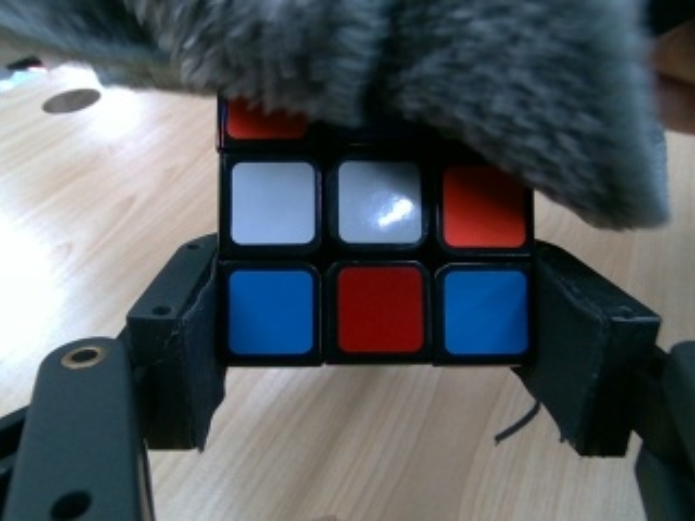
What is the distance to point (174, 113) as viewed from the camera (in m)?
0.368

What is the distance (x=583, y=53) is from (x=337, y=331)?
0.061 meters

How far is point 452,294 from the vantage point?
8.9 centimetres

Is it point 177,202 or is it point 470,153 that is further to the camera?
point 177,202

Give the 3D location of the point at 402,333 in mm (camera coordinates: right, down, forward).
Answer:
(10, 13, 88)

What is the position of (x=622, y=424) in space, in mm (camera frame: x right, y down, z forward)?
(43, 26, 77)

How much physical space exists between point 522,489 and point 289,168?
0.448 ft

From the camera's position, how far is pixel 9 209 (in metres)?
0.280

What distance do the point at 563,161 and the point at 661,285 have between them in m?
0.178

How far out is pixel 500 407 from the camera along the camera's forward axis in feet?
0.597

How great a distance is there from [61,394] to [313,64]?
0.066 meters

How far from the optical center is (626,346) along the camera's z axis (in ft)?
0.237

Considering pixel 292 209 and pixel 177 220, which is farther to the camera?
pixel 177 220

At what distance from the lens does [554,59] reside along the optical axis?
3.08 inches

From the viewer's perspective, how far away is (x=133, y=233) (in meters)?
0.260

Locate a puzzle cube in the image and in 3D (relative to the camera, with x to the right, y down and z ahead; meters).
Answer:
[378,261], at (0.006, 0.000, 0.089)

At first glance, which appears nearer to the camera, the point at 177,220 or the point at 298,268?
the point at 298,268

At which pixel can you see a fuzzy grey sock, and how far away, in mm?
[424, 74], 87 mm

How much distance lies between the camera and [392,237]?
9.0 centimetres
